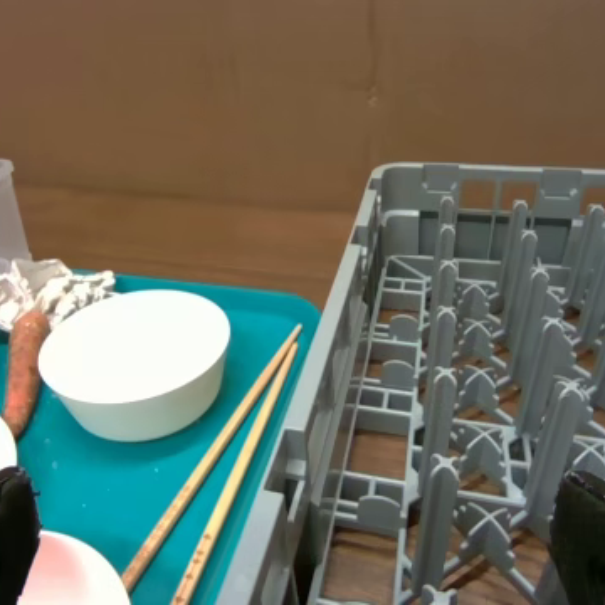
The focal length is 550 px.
If I draw an arrow from the silvery wrapper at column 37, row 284 to the gripper, does it point right or left? right
If the robot kept only the right half of the image, would the silvery wrapper still be visible? no
